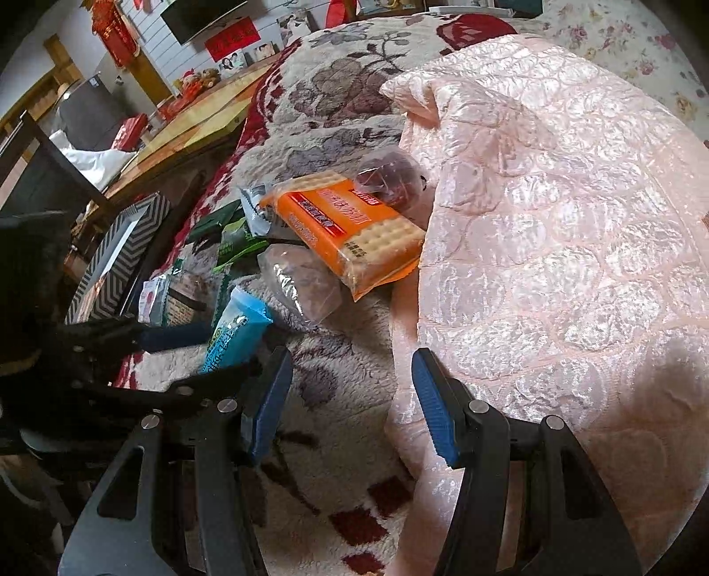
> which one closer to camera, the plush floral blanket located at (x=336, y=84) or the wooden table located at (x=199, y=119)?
It looks like the plush floral blanket is nearer.
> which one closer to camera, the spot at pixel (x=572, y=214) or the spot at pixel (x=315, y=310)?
It looks like the spot at pixel (x=572, y=214) is nearer.
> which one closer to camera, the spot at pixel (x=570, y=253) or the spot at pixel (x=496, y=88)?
It looks like the spot at pixel (x=570, y=253) is nearer.
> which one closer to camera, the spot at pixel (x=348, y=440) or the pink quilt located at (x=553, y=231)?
It looks like the pink quilt located at (x=553, y=231) is nearer.
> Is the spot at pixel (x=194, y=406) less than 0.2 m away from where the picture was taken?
yes
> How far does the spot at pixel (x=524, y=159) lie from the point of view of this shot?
Looks like 0.123 m.
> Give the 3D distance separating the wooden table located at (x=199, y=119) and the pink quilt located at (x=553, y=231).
Around 0.958 m, point to point.
